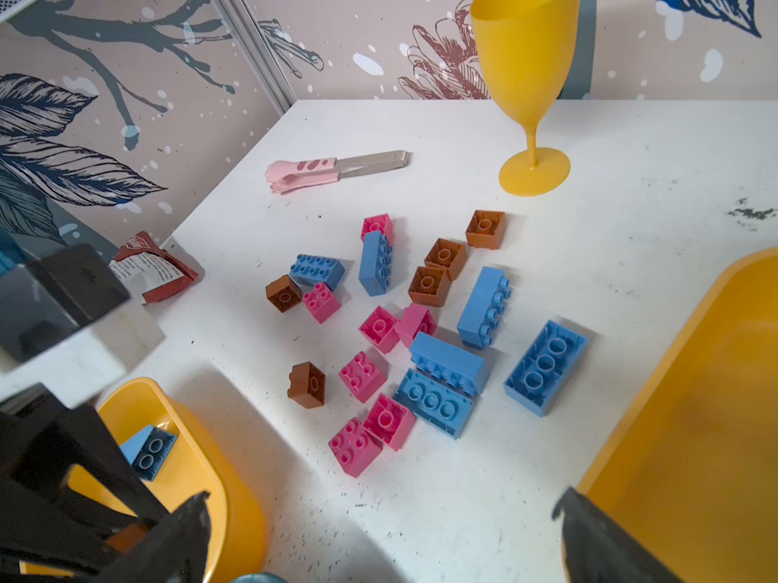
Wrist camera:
the pink lego at (390, 421) width: 38 mm
the pink lego at (390, 421) observed depth: 303 mm
the pink square studded plastic brick at (320, 300) distance from viewpoint: 402 mm
closer: the yellow plastic tray at (740, 471) or the brown-orange studded plastic brick at (306, 392): The yellow plastic tray
